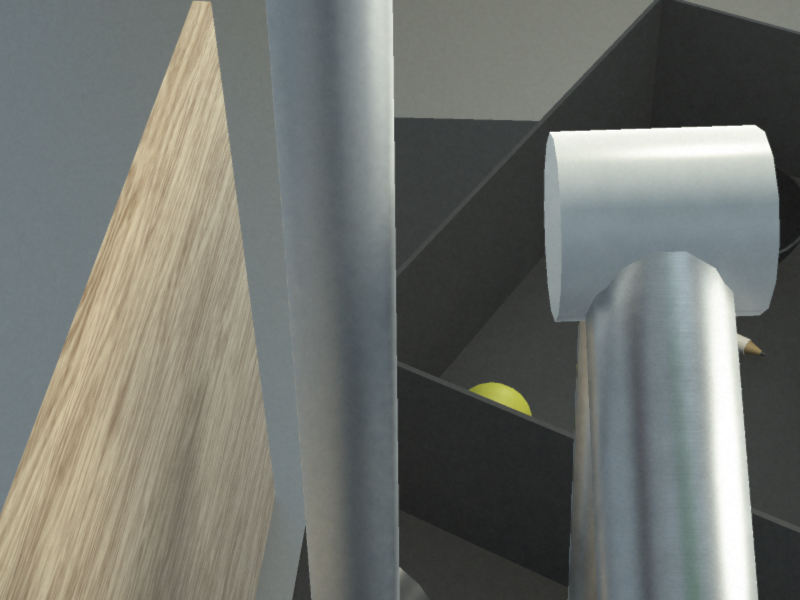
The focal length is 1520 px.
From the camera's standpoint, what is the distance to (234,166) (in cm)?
277.4

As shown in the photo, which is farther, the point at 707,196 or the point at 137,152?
the point at 137,152

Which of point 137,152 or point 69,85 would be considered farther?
point 69,85

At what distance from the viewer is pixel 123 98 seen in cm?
295.3

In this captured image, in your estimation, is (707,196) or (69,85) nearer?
(707,196)

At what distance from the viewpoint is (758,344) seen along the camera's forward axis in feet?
4.607

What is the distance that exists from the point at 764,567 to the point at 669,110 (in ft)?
2.264

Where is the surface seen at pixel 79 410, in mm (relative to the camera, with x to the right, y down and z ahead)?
(-257, 89, 1219)

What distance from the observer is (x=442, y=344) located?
1365 mm

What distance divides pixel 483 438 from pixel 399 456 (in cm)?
10.0

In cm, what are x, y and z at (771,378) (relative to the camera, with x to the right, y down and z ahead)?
(33.6, 7.1, 137.0)

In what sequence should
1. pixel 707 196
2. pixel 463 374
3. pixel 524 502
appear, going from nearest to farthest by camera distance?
1. pixel 707 196
2. pixel 524 502
3. pixel 463 374

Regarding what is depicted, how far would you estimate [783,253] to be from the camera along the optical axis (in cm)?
141.0

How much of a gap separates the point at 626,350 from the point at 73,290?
1906 mm

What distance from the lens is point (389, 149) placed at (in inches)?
28.80

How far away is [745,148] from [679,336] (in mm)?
105

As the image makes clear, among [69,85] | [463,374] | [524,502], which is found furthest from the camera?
[69,85]

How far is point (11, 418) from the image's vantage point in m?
2.308

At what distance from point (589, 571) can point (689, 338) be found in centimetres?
22.2

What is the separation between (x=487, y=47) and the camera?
304.8cm

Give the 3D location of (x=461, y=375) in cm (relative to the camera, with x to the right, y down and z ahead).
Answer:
(5.6, 6.9, 138.6)

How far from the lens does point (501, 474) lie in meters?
1.167

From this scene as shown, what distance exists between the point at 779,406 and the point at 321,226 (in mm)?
722
